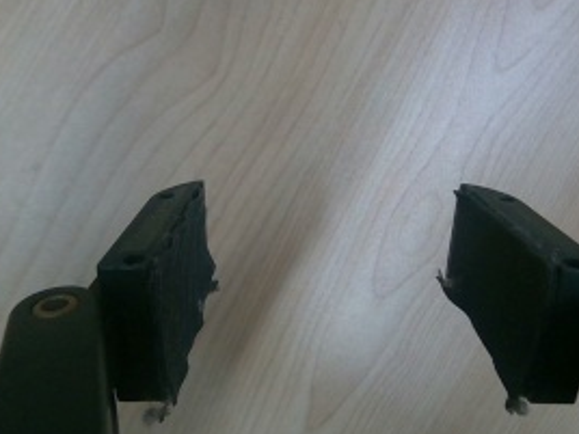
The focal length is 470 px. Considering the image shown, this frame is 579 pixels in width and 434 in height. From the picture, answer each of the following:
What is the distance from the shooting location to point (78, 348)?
6.2 centimetres

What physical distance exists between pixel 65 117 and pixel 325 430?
5.91 inches

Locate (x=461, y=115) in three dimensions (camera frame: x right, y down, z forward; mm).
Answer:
(65, -38, 176)

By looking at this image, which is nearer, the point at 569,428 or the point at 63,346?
the point at 63,346

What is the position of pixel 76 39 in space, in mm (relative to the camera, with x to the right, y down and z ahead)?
(-77, -64, 166)

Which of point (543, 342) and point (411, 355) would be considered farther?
point (411, 355)

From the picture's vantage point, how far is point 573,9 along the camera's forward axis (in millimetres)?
177

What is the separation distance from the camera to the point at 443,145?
176 mm

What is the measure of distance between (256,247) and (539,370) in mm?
110

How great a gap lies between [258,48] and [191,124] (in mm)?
37

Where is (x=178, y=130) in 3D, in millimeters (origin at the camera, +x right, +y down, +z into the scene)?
(-41, -32, 170)

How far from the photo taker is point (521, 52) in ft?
0.578

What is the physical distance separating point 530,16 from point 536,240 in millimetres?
134

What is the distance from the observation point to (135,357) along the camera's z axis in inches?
3.03

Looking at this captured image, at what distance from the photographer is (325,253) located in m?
0.176

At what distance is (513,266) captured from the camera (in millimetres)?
85

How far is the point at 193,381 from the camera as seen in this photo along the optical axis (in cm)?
17.5

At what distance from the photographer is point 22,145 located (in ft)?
0.547

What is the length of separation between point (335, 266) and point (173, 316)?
10.1cm

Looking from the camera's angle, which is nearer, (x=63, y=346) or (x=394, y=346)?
(x=63, y=346)
